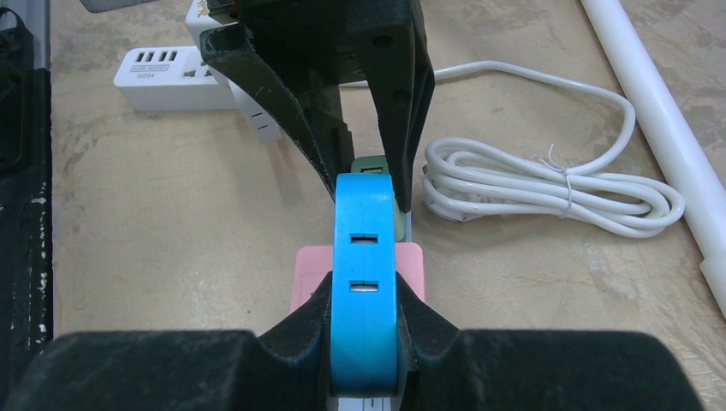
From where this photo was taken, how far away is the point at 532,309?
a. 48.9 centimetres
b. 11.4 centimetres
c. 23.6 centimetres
c.
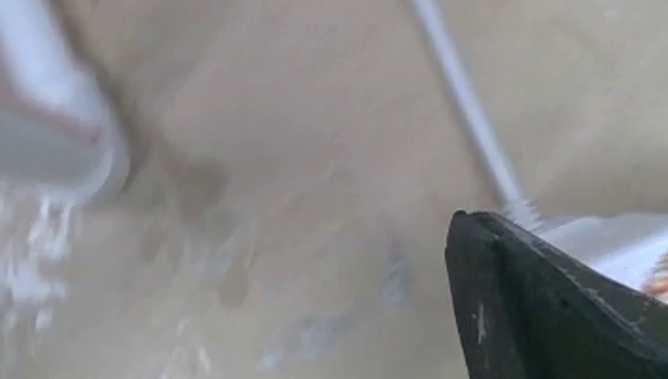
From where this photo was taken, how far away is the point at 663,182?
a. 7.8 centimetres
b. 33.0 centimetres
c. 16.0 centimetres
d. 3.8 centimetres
b.
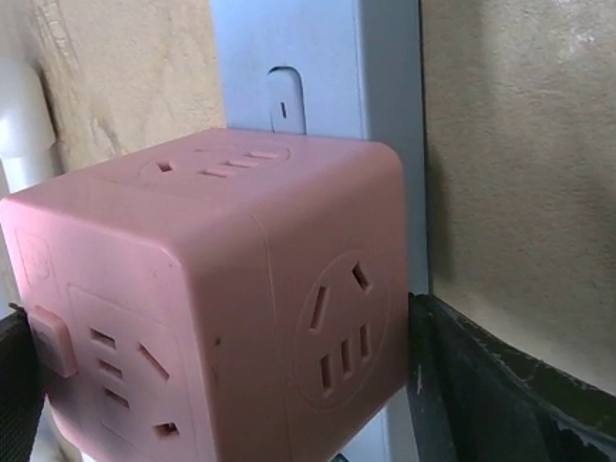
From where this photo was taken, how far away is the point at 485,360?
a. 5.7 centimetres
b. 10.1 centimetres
b.
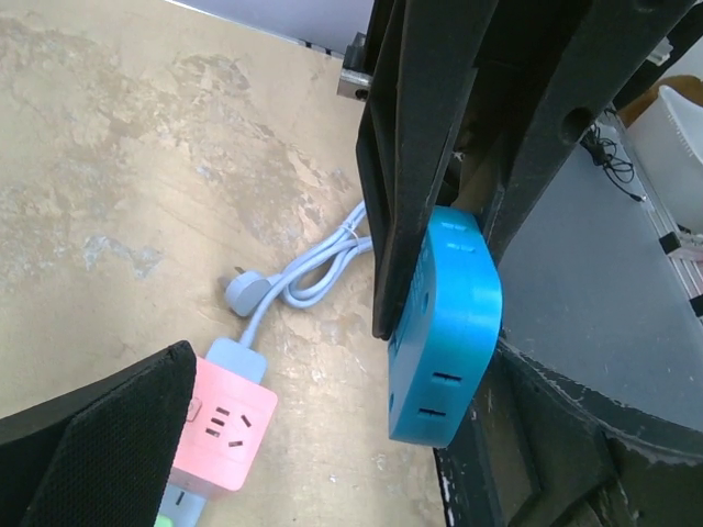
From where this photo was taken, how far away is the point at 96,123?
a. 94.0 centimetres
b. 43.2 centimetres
b.
